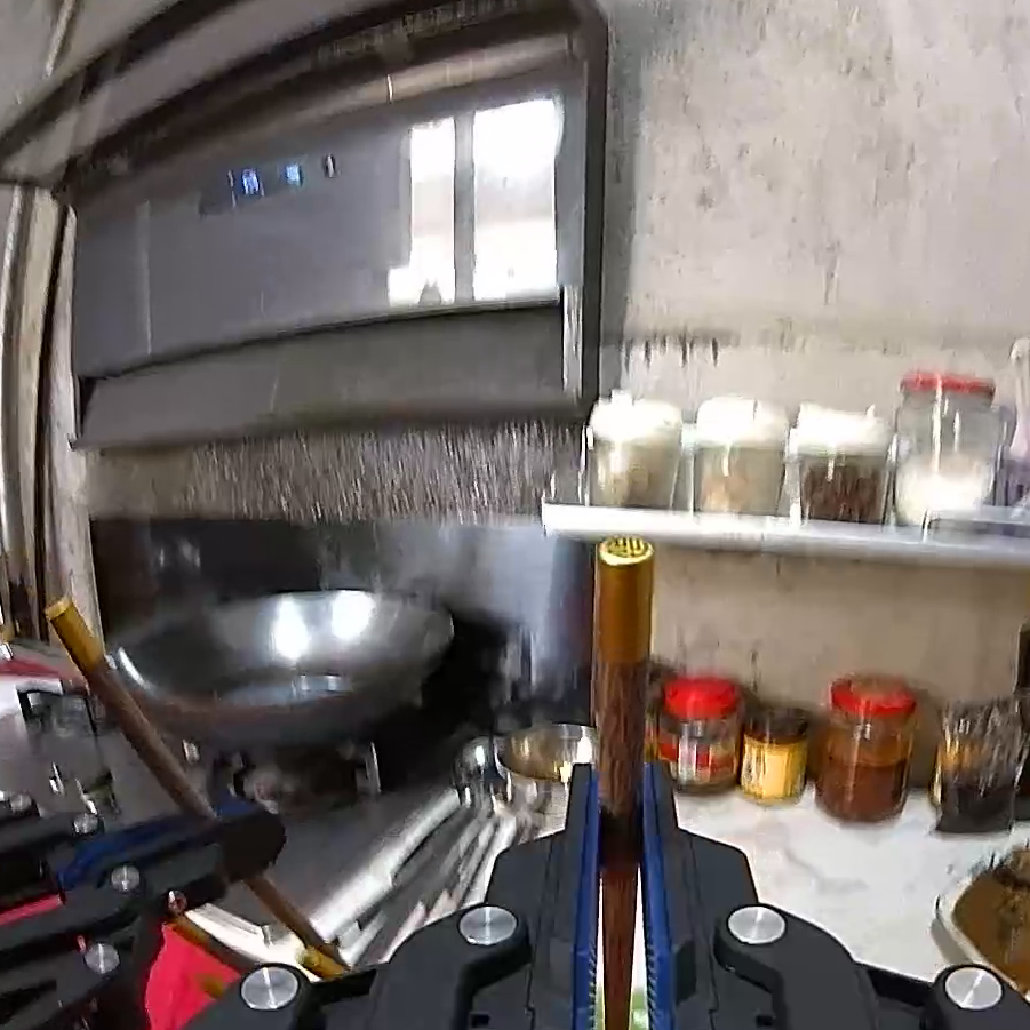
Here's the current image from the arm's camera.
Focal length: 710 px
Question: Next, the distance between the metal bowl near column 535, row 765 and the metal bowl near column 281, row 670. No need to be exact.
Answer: 340 millimeters

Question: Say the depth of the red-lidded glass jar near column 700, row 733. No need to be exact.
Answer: 685 millimeters

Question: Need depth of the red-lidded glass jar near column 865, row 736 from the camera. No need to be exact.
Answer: 623 millimeters

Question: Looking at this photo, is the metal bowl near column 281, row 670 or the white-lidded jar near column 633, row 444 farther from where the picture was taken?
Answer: The metal bowl

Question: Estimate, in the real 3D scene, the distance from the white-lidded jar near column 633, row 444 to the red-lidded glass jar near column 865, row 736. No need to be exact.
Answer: 343 millimeters

